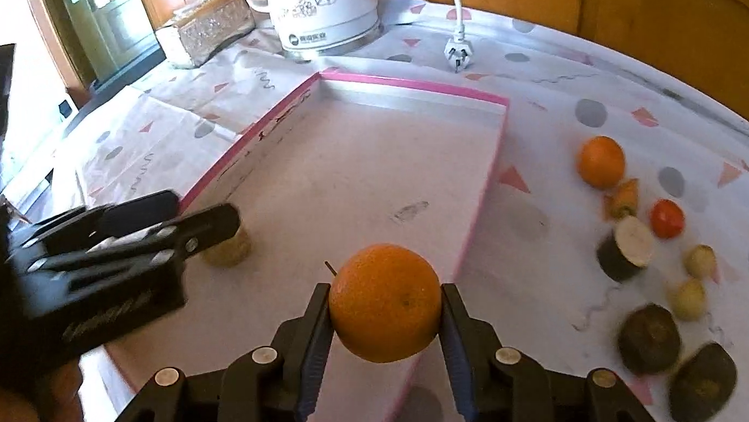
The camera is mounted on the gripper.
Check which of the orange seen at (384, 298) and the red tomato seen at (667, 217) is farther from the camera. red tomato
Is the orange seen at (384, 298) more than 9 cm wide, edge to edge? No.
